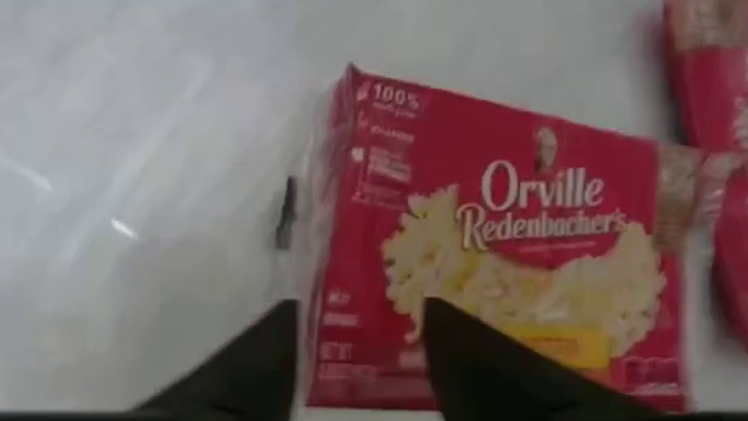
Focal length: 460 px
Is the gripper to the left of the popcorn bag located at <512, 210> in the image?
Yes.
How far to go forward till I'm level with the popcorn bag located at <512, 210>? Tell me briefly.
Approx. 4.9cm.
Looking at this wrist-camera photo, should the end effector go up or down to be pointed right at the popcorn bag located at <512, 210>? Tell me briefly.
Shift up, then it points at the popcorn bag located at <512, 210>.
